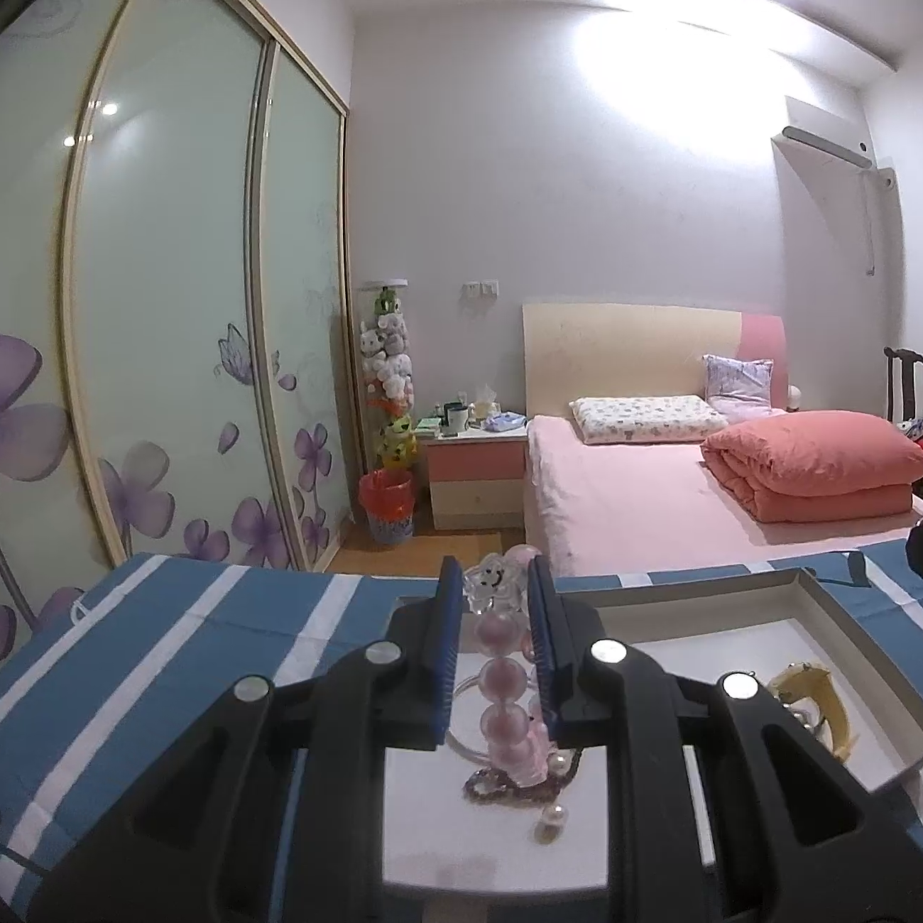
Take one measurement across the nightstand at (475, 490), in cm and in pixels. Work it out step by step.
Actual span ≈ 46.1 cm
Edges: (473, 429), (477, 528)
Apparent span = sqrt((477 - 473)^2 + (528 - 429)^2) = 99 px
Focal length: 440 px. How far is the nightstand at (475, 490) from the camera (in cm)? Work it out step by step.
Distance from the camera = focal length * actual span / apparent span = 440 * 46.1 / 99 = 204.9 cm
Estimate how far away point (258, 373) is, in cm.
129.1
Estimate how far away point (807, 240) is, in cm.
182.4
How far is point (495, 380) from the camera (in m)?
2.155
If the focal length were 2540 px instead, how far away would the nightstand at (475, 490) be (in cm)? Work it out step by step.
Distance from the camera = focal length * actual span / apparent span = 2540 * 46.1 / 99 = 1182.8 cm
